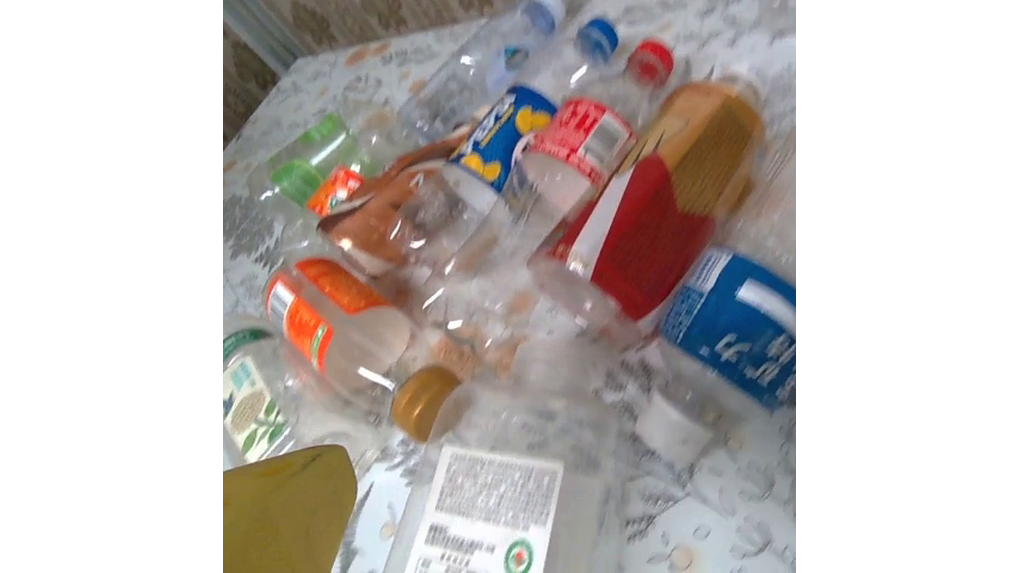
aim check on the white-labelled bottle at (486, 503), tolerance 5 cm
Nope.

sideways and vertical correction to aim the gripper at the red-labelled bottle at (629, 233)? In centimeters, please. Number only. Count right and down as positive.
[2.3, -0.4]

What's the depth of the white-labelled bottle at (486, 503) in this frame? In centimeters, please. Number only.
18.9

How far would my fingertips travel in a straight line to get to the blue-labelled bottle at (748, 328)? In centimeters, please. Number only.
10.9

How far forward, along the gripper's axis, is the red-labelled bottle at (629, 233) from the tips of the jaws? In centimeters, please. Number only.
13.2

